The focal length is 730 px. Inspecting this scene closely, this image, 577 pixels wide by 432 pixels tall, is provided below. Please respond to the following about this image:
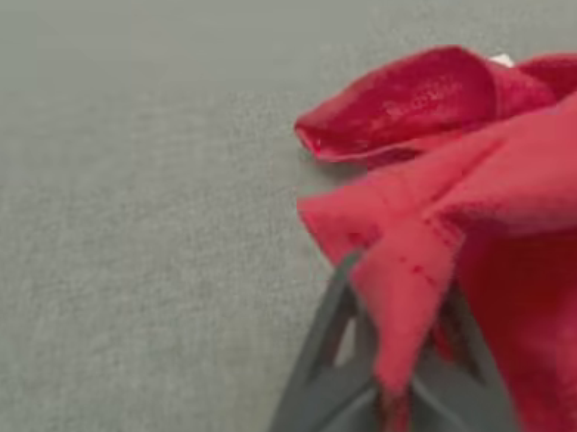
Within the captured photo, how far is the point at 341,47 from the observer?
29.6 centimetres

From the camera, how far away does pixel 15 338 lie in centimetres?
19.7

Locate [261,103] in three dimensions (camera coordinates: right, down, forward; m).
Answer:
(-0.009, -0.041, 0.270)

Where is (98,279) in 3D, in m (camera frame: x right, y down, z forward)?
(-0.051, 0.017, 0.208)

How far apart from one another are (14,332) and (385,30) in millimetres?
187

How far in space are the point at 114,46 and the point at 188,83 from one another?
6.4cm

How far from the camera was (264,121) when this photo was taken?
0.847 ft

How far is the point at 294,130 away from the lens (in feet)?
0.756

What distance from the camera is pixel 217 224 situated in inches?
8.55

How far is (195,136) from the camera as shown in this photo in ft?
0.853

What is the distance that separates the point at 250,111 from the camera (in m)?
0.267

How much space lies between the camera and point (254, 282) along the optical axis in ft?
0.642

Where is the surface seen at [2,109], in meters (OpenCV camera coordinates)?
(-0.109, -0.041, 0.303)

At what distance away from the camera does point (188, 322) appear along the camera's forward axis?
0.622ft
